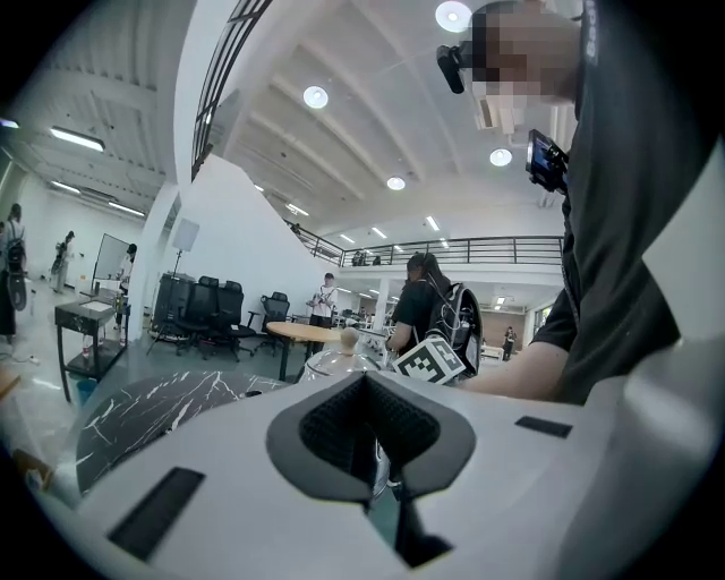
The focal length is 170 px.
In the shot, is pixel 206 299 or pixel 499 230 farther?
pixel 499 230

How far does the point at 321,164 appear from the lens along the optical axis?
536.5 cm

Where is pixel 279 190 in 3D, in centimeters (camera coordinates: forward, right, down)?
(719.7, -409.9, -484.7)

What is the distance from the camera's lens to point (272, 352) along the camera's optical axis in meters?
2.996

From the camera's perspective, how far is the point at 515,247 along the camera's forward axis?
11.912 feet

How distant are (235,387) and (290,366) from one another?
2320 millimetres

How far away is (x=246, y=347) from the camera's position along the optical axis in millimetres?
2772

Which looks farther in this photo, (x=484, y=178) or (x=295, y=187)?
(x=295, y=187)

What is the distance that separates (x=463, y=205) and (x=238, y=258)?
6553 mm

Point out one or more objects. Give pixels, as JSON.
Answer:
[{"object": "kettle", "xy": [337, 364]}]

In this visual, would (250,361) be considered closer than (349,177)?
Yes

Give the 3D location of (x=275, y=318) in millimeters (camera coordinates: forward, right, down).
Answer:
(3229, -1772, 596)

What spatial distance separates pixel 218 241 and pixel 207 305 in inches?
59.89

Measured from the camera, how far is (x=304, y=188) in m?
6.921

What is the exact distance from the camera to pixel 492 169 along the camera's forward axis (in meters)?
3.852

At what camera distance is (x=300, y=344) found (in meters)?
4.131

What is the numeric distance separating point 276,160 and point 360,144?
3.598 metres

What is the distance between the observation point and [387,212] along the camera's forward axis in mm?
6349
